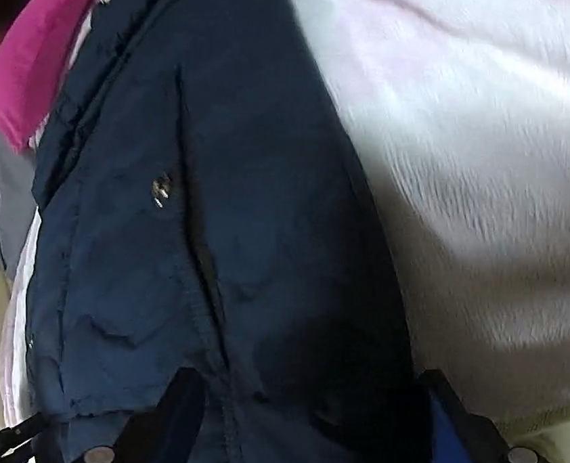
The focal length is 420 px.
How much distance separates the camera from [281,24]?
6.73 inches

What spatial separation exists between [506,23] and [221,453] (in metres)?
0.169

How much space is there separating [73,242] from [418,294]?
261mm

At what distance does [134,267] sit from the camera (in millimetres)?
184

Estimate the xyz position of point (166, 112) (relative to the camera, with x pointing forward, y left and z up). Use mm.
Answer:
(210, 63, 64)

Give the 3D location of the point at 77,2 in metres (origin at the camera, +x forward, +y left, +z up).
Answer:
(0.618, 0.386, 0.431)

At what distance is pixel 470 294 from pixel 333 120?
0.239 feet

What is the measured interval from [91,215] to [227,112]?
0.486 feet

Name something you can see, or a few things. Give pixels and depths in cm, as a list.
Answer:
- pink pillow (47, 38): 61.3 cm

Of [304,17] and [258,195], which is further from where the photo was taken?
[304,17]

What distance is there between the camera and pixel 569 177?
86 mm

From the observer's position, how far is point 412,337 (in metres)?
0.115

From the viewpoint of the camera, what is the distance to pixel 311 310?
0.122m

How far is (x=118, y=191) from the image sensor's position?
227mm

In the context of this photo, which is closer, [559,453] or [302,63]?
[559,453]

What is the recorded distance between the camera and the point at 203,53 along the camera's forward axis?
203 millimetres

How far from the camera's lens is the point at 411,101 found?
12.0 cm

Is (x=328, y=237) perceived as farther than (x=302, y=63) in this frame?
No
